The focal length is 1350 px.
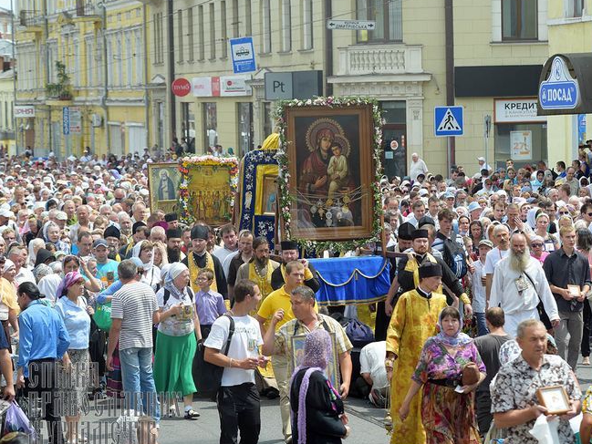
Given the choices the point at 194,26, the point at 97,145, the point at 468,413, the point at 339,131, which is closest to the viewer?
the point at 468,413

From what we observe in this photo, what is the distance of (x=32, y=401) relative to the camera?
11.3 m

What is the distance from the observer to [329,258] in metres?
15.7

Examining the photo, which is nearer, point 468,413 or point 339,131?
point 468,413

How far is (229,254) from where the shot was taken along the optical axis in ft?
52.2

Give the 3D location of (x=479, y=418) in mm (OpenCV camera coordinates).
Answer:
(1497, 1601, 11039)

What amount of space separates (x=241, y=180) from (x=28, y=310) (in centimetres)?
919

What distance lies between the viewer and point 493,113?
37483 millimetres

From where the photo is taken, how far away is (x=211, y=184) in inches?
842

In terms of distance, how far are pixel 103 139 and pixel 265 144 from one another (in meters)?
46.6

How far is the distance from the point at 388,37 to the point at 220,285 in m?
24.3

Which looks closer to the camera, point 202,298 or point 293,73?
point 202,298

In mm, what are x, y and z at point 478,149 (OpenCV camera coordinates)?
(5062, -1999, 37489)

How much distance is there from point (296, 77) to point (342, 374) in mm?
30214

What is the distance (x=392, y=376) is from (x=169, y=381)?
310cm

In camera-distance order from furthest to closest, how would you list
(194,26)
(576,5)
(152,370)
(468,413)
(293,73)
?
1. (194,26)
2. (293,73)
3. (576,5)
4. (152,370)
5. (468,413)

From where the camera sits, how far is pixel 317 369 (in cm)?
868

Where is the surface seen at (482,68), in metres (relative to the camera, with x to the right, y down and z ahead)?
(5.12, -4.21, 37.13)

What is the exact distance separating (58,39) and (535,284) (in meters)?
65.5

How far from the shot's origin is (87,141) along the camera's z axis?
229 ft

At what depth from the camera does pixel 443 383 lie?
955 cm

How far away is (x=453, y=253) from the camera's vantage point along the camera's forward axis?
14.6 metres

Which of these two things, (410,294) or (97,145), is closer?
(410,294)
